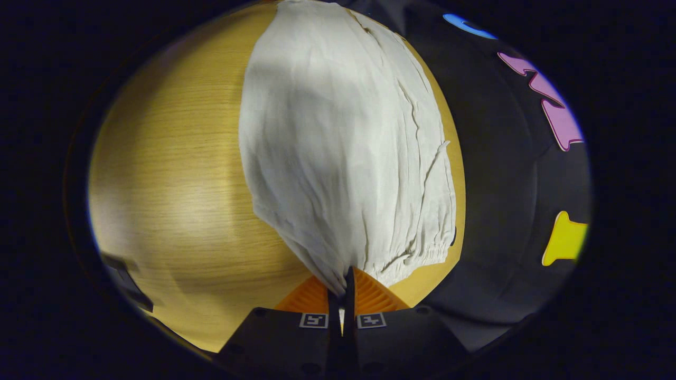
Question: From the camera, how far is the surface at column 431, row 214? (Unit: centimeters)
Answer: Around 23.3 centimeters.

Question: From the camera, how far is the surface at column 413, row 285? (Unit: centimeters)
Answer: Around 24.0 centimeters.

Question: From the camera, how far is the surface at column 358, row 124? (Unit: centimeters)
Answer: Around 16.1 centimeters.

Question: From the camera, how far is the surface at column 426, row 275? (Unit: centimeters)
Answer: Around 26.5 centimeters.

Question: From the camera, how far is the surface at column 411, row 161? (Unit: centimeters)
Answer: Around 20.6 centimeters.

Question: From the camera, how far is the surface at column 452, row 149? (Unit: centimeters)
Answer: Around 33.4 centimeters.

